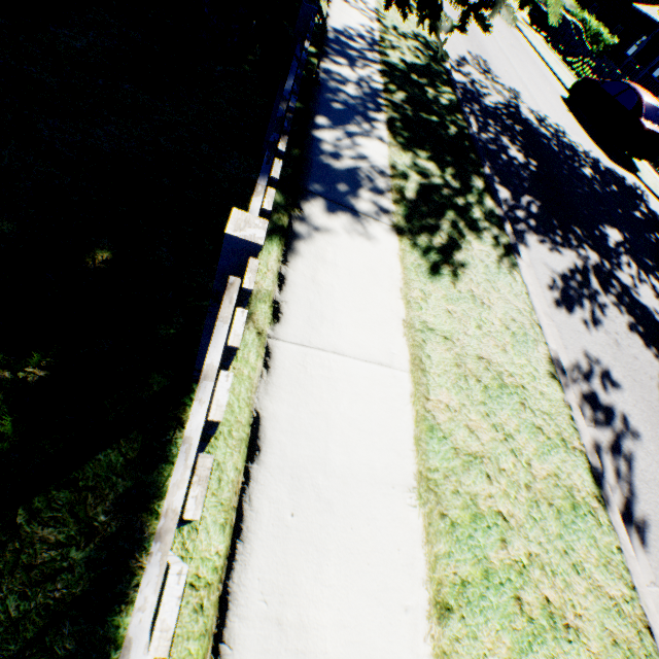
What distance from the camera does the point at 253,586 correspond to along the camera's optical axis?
5.23 ft

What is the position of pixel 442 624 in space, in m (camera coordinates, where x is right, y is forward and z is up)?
(0.63, 1.85, -1.66)

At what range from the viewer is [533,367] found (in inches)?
135

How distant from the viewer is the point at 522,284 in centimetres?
421

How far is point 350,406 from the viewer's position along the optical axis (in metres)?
2.30

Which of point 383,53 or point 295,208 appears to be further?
point 383,53

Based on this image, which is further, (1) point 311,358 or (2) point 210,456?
(1) point 311,358

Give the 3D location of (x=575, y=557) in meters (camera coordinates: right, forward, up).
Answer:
(1.83, 2.45, -1.70)

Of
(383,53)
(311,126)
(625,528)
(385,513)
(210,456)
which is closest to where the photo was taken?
(210,456)

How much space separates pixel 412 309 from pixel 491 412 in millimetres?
1122

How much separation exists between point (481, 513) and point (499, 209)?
4501 mm

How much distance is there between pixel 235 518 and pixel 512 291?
384cm

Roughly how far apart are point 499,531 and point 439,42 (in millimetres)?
5585

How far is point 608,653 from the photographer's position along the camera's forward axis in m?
2.18

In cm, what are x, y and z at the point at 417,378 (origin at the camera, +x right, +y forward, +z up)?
(72, 268, -40)

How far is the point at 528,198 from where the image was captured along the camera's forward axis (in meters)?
6.24

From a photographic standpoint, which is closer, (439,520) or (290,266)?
(439,520)

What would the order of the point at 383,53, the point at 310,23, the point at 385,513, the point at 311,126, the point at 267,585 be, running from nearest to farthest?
the point at 267,585 < the point at 385,513 < the point at 310,23 < the point at 311,126 < the point at 383,53

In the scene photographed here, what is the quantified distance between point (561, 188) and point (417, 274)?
6.45m

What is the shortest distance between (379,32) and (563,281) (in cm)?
664

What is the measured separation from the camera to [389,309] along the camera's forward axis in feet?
9.71

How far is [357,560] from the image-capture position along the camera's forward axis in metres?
1.84

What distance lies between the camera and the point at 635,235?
316 inches
